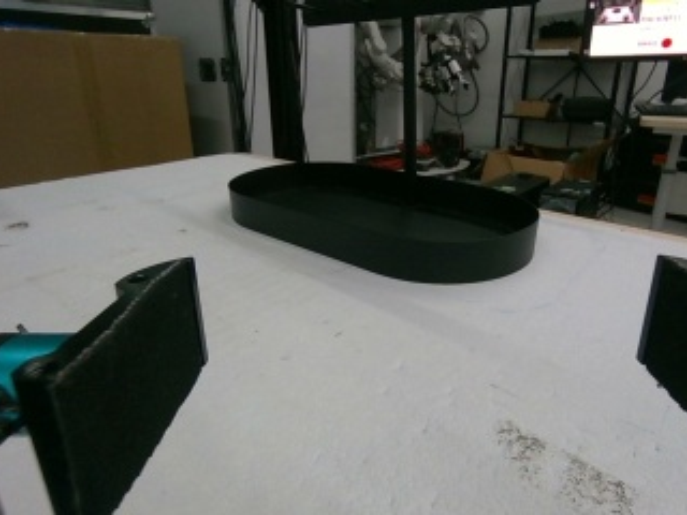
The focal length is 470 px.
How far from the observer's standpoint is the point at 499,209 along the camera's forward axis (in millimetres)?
399

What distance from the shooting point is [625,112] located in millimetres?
2790

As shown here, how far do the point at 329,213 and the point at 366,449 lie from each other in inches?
11.73

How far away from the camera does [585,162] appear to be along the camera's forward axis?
246.2 cm

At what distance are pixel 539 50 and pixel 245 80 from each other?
7.416 feet

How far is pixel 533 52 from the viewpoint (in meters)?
3.063

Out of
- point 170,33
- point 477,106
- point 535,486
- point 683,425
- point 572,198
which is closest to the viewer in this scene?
point 535,486

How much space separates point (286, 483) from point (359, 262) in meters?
0.189

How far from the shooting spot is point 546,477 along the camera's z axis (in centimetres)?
15.3

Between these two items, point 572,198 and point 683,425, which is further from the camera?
point 572,198

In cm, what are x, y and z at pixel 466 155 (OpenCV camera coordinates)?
(98.2, -80.9, 364.9)

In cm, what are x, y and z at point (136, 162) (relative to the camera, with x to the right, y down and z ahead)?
(-77.8, -36.1, 180.3)

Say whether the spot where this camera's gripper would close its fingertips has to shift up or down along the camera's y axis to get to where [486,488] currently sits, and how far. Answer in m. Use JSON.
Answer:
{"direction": "down", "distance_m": 0.069}

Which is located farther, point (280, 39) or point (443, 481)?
point (280, 39)

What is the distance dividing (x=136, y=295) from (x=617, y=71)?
333.7 cm

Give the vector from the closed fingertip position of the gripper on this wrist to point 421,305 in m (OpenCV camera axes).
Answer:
(0.032, 0.022, 0.165)

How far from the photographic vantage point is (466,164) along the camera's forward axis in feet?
11.363

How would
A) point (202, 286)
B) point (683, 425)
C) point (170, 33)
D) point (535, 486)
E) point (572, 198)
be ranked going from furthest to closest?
point (170, 33)
point (572, 198)
point (202, 286)
point (683, 425)
point (535, 486)

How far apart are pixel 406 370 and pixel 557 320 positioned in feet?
0.320

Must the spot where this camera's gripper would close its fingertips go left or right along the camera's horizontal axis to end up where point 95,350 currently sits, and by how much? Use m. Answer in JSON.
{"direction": "left", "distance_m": 0.046}

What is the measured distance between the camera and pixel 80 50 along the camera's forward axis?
5.212 ft

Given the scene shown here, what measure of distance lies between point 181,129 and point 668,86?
5.901 feet

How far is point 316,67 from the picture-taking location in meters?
2.466

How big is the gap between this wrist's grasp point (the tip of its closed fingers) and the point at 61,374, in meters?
0.075

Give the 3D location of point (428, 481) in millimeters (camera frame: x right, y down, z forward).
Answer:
(29, 75, 154)

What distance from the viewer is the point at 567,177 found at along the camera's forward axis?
93.65 inches

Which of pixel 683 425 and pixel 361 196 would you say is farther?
pixel 361 196
